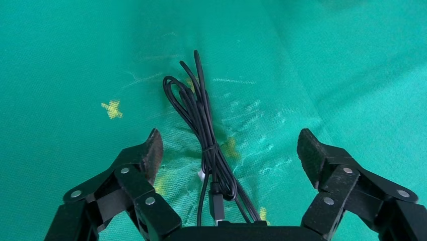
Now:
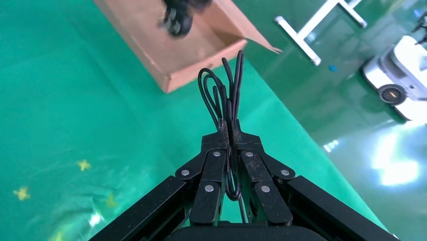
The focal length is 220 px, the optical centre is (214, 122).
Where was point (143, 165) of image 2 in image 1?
[279, 104]
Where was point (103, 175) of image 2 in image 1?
[223, 107]
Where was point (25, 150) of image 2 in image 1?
[118, 44]
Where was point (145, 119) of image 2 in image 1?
[286, 33]
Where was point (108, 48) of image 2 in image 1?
out of view
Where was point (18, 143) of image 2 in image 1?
[109, 31]
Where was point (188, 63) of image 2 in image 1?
out of view
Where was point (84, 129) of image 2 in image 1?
[200, 29]
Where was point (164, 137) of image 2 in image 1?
[310, 68]
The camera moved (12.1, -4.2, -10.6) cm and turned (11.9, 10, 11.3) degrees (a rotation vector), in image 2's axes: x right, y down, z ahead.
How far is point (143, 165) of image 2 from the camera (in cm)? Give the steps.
Match in image 1: (279, 104)
Lens distortion: small
Without the rotation = (279, 104) rotated by (-11.9, -10, -11.3) degrees = (239, 141)
Parallax in x = 239 − 143 = 96 px
Pixels from centre = 239 − 214 = 25 px
Depth = (focal length × move right − pixels from centre × move ahead) ÷ parallax = (220 × 12.1 − 25 × (-10.6)) ÷ 96 = (2662 − (-265)) ÷ 96 = 2927 ÷ 96 = 30.5 cm
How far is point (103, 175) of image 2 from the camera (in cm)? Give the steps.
Match in image 1: (223, 107)
Lens distortion: small
Without the rotation = (223, 107) rotated by (-11.9, -10, -11.3) degrees = (186, 155)
Parallax in x = 186 − 103 = 83 px
Pixels from centre = 186 − 214 = -28 px
Depth = (focal length × move right − pixels from centre × move ahead) ÷ parallax = (220 × 12.1 − (-28) × (-10.6)) ÷ 83 = (2662 − 296.8) ÷ 83 = 2365.2 ÷ 83 = 28.5 cm
